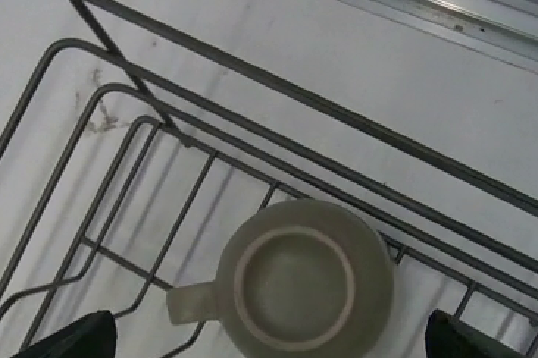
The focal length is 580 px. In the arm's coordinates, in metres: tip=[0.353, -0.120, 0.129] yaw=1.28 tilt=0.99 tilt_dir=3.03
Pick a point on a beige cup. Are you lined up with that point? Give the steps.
Beige cup: at (299, 295)
Spot straight below the gripper: (298, 315)
Error right in the image ≈ 0.000 m
Error up in the image ≈ 0.006 m
Image right, in the arm's axes = (cos(yaw), sin(yaw)) = (cos(1.28), sin(1.28)) = (0.287, 0.958)
Image up, in the arm's axes = (-sin(yaw), cos(yaw)) = (-0.958, 0.287)
Move = error right · image right + error up · image up = 0.000 · (0.287, 0.958) + 0.006 · (-0.958, 0.287) = (-0.006, 0.002) m
Goal = tip + move = (0.353, -0.120) + (-0.006, 0.002) = (0.347, -0.118) m
Distance to move = √((-0.006)² + 0.002²) = 0.006 m
Lined up (within 0.02 m)? 0.006 < 0.02, so yes
